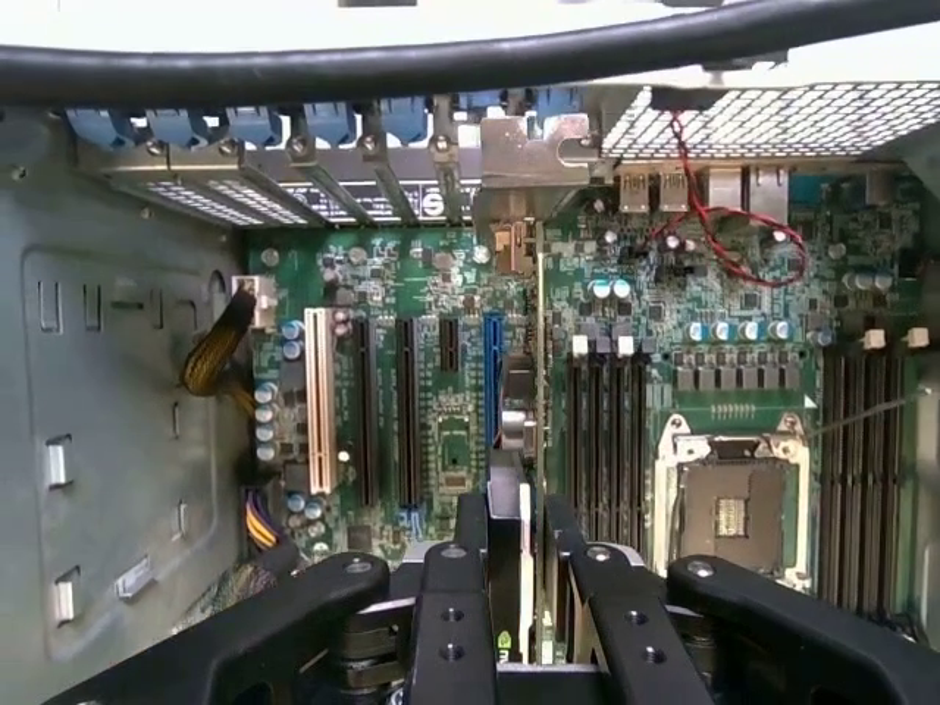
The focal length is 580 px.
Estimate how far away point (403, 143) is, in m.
0.16
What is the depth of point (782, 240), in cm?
26.2
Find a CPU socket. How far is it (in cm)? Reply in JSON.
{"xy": [730, 513], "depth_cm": 27.9}
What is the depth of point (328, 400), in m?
0.27
